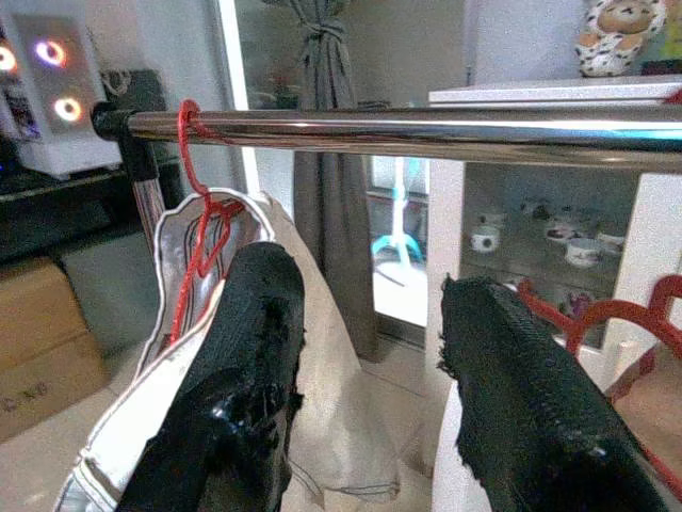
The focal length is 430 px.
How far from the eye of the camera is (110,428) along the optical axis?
0.681 feet

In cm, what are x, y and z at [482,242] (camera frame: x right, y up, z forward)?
(27.6, 2.2, 83.4)

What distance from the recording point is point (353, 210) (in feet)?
4.144

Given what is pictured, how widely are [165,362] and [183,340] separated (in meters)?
0.015

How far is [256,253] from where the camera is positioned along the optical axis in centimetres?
9.2

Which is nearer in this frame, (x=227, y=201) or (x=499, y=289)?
(x=499, y=289)

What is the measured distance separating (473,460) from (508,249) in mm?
802

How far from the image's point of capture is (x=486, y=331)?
78 millimetres

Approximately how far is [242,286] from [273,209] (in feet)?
0.831

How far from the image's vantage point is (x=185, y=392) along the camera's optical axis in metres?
0.064

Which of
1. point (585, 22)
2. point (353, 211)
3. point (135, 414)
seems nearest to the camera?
point (135, 414)

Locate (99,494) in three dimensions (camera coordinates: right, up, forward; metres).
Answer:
(-0.114, -0.114, 0.203)

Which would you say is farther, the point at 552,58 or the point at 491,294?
the point at 552,58

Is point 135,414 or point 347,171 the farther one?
point 347,171

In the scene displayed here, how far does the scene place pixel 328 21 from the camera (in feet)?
3.943

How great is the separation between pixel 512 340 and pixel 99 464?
213 mm

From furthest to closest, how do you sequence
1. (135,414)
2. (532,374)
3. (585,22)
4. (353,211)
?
(353,211)
(585,22)
(135,414)
(532,374)

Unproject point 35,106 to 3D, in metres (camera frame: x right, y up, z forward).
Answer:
(-0.839, 0.407, 1.172)

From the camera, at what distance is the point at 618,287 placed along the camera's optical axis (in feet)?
2.254

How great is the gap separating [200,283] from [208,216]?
0.164ft

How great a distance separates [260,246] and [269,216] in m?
0.226

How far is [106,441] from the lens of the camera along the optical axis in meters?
0.206

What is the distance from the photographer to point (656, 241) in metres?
0.630
